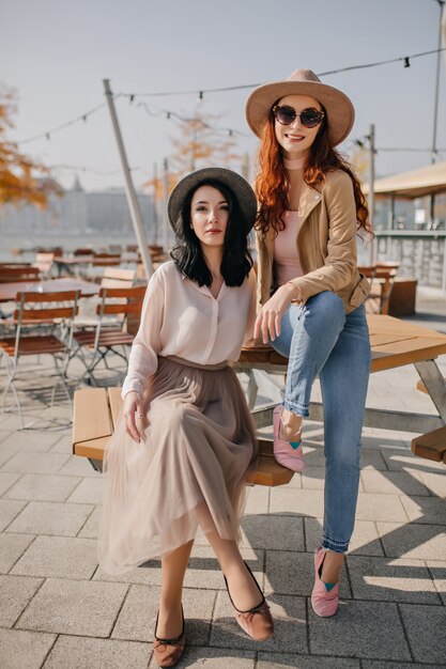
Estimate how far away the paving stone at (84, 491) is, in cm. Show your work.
Edge pixels: (69, 496), (101, 495)
Real size ≈ 18.4 cm
Size in pixels = √((101 - 69)² + (496 - 495)²) = 32 px
Focal length ≈ 580 px
Distance = focal length × real size / size in pixels = 580 × 18.4 / 32 = 333.5 cm
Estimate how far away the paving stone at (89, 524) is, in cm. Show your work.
Edge pixels: (100, 508), (82, 538)
Real size ≈ 17.8 cm
Size in pixels = √((100 - 82)² + (538 - 508)²) = 35 px
Distance = focal length × real size / size in pixels = 580 × 17.8 / 35 = 295.0 cm
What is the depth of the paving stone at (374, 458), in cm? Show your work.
Edge pixels: (360, 463), (386, 463)
Real size ≈ 17.4 cm
Size in pixels = 386 - 360 = 26 px
Distance = focal length × real size / size in pixels = 580 × 17.4 / 26 = 388.2 cm
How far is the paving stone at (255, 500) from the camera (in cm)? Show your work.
Edge pixels: (257, 485), (257, 514)
Real size ≈ 16.2 cm
Size in pixels = 514 - 485 = 29 px
Distance = focal length × real size / size in pixels = 580 × 16.2 / 29 = 324.0 cm
